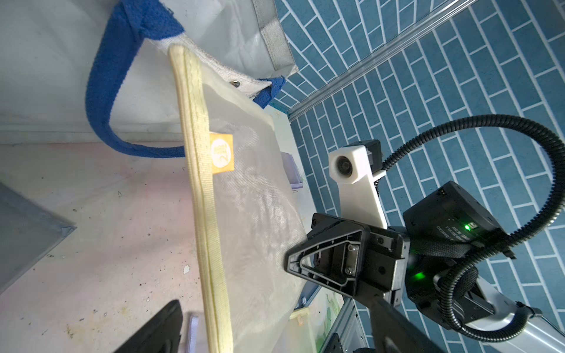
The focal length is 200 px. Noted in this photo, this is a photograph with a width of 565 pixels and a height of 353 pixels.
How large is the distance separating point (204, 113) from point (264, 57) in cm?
24.0

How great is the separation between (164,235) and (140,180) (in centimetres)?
8.3

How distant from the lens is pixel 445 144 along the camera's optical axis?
591mm

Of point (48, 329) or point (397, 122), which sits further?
point (397, 122)

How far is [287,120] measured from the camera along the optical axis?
30.62 inches

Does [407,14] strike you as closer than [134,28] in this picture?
No

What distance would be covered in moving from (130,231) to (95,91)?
184 millimetres

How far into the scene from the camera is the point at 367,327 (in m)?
0.748

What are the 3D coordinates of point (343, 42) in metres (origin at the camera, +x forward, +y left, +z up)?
(0.598, -0.203, 0.411)

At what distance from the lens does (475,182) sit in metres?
0.559

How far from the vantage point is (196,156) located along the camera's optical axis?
0.101 meters

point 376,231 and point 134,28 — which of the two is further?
point 376,231

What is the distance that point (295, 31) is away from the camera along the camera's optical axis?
0.512m

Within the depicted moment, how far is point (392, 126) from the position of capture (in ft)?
2.178

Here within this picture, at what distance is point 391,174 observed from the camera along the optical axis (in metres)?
0.672

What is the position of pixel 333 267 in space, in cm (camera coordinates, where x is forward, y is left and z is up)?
(17.9, -5.1, -6.8)

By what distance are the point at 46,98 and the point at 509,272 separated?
933 millimetres

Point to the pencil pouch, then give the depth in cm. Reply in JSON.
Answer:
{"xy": [251, 198], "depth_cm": 14.3}

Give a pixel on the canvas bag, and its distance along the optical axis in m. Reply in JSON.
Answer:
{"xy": [46, 76], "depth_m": 0.149}
